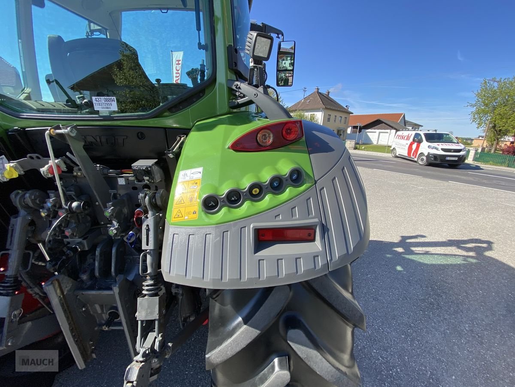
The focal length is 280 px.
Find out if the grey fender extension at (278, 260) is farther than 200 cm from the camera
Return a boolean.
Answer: False
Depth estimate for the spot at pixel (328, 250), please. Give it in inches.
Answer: 33.4 in
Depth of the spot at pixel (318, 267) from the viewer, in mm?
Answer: 823 mm
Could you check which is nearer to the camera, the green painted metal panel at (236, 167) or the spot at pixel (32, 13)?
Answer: The green painted metal panel at (236, 167)
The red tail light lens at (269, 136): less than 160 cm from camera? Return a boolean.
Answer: True
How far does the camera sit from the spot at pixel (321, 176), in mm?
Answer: 938 mm
